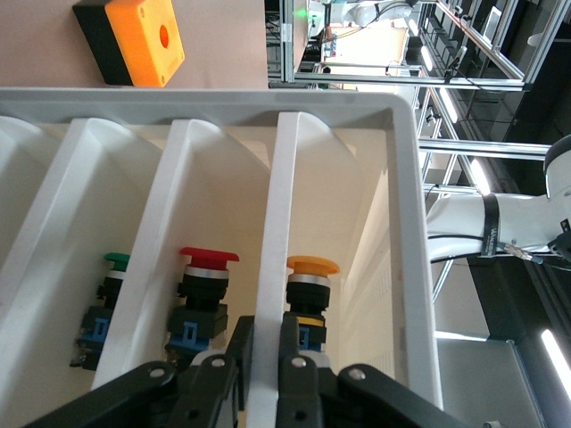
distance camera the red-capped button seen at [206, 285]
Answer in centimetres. 21.9 centimetres
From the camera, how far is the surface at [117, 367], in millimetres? 152 millimetres
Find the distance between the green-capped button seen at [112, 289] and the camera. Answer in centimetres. 24.3 centimetres
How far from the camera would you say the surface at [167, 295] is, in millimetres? 207 millimetres
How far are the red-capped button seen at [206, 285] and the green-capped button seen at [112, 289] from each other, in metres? 0.076 metres
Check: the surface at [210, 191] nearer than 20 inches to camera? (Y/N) Y
